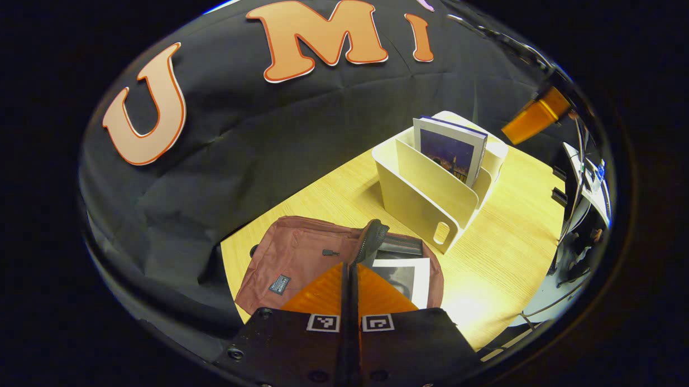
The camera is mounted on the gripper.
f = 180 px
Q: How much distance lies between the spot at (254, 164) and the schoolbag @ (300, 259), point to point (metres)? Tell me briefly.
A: Looks like 0.302 m.
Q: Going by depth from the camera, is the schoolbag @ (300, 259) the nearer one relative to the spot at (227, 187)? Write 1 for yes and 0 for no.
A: 1
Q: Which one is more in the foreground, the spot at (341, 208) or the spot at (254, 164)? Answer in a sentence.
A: The spot at (254, 164) is closer to the camera.
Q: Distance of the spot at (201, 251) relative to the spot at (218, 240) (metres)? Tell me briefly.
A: Estimated: 0.086 m.
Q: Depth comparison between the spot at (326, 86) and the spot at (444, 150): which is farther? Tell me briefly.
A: The spot at (326, 86), I'd say.
